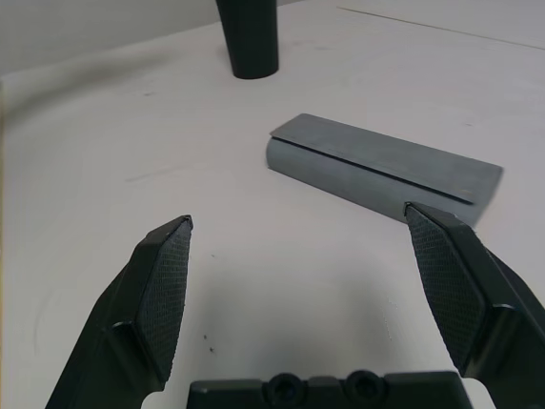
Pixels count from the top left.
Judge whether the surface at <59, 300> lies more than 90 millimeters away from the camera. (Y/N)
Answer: Y.
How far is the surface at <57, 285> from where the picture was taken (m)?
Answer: 0.218 meters.
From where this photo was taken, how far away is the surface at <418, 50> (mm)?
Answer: 445 millimeters.
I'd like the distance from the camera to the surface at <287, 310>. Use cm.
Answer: 19.5 centimeters.
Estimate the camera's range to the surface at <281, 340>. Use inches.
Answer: 7.2 inches.
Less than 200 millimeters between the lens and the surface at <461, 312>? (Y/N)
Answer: Y.
